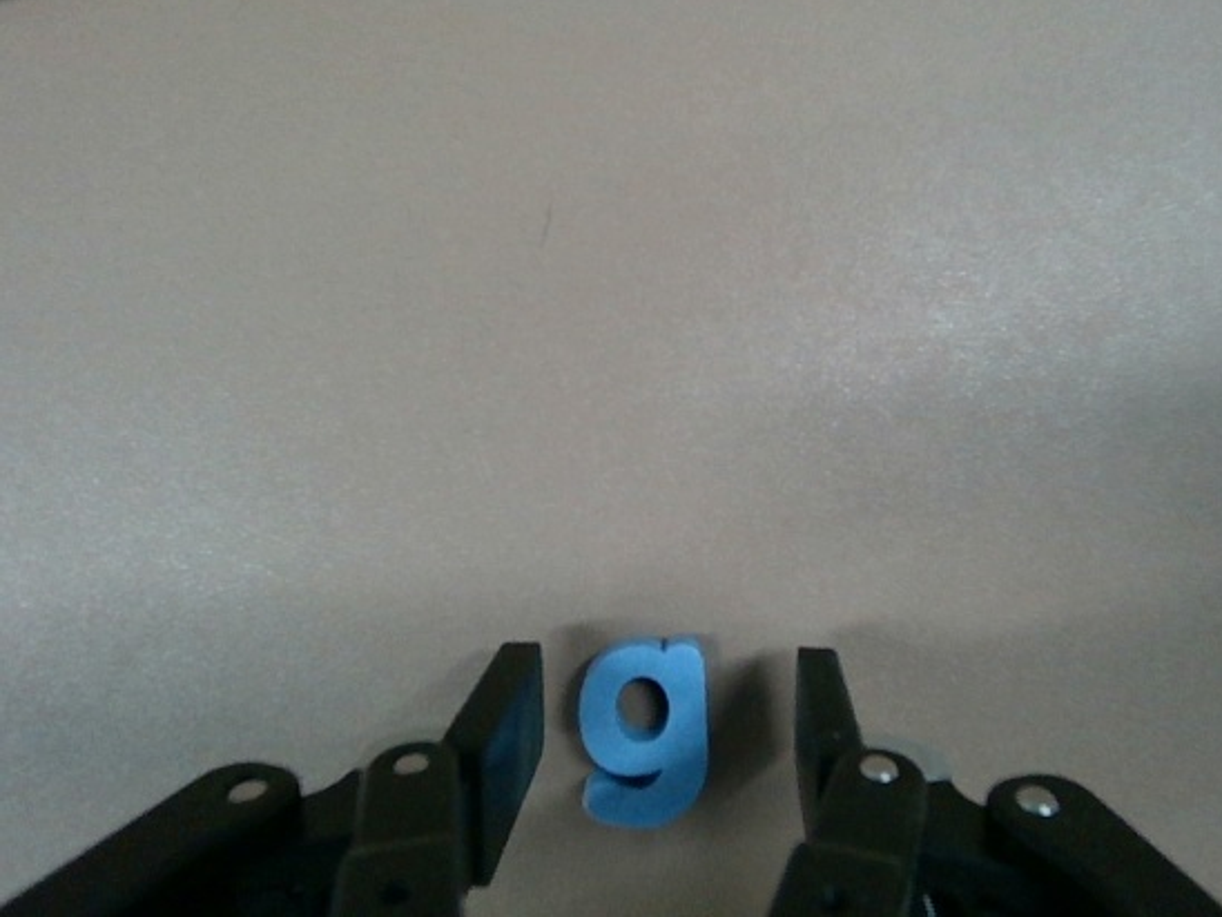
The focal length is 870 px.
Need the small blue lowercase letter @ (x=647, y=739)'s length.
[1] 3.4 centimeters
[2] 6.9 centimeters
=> 1
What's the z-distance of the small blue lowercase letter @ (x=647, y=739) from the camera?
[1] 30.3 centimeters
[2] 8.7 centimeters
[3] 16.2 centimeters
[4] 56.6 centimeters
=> 3
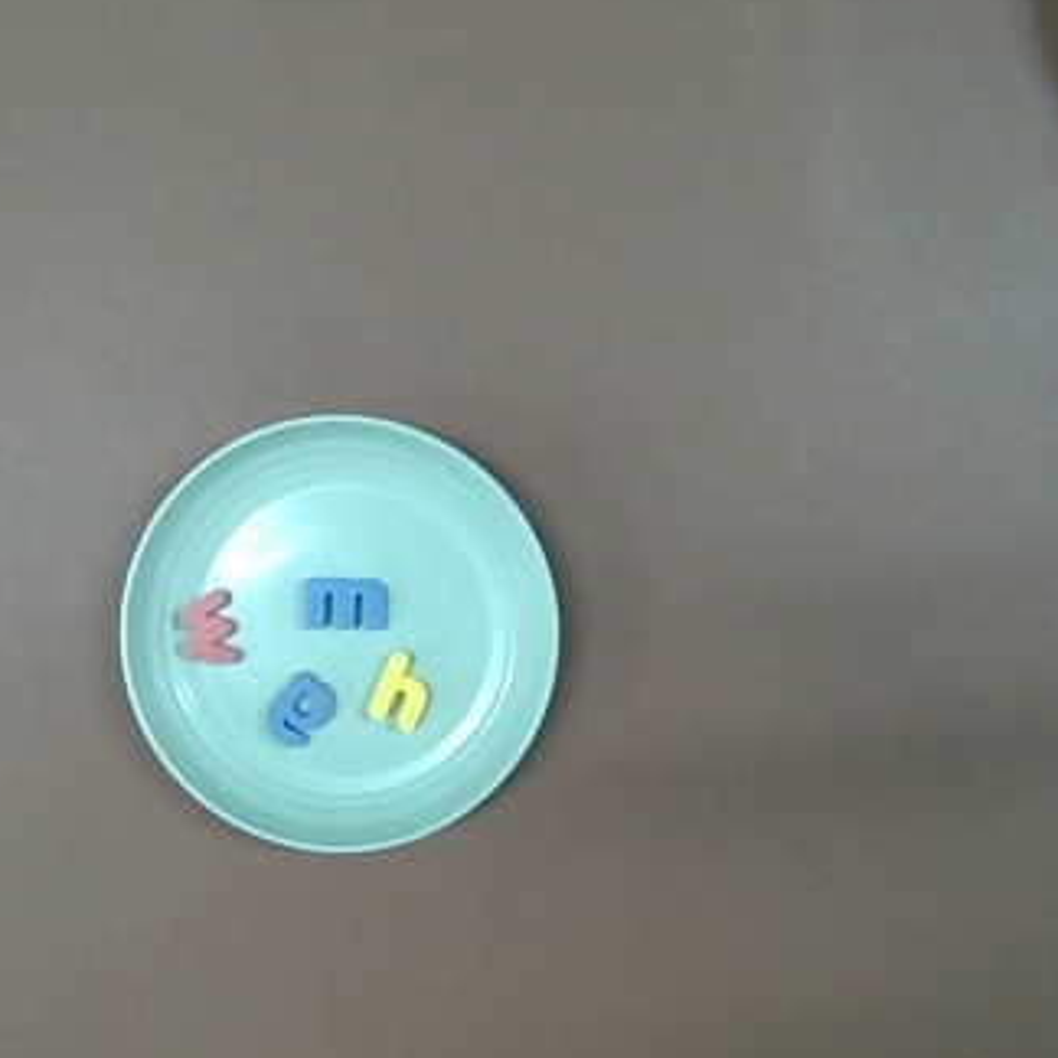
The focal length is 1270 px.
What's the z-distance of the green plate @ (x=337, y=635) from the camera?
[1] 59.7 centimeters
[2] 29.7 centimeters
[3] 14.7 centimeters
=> 1
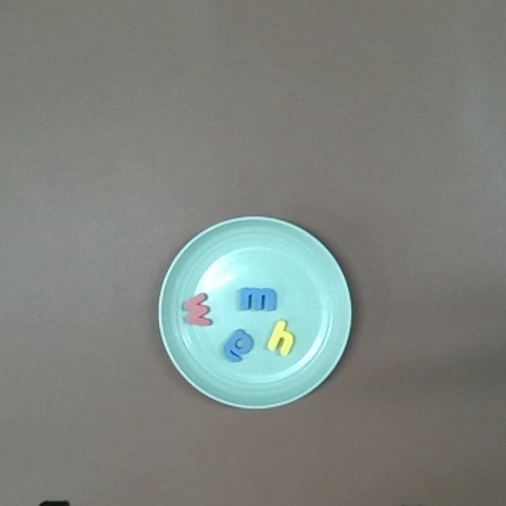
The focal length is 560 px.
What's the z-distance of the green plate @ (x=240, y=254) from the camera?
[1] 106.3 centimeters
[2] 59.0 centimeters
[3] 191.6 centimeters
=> 2
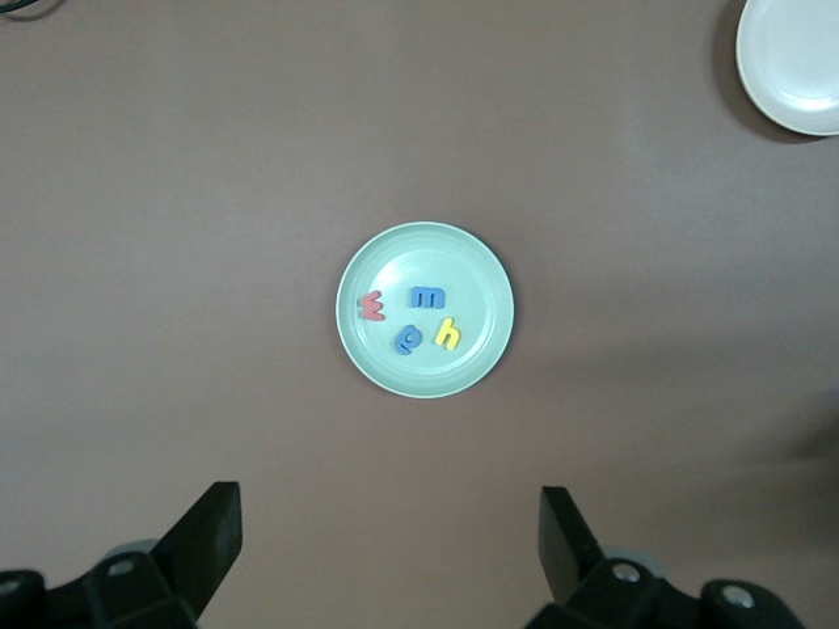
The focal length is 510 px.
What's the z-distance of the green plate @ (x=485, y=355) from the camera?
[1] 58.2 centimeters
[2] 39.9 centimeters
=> 1
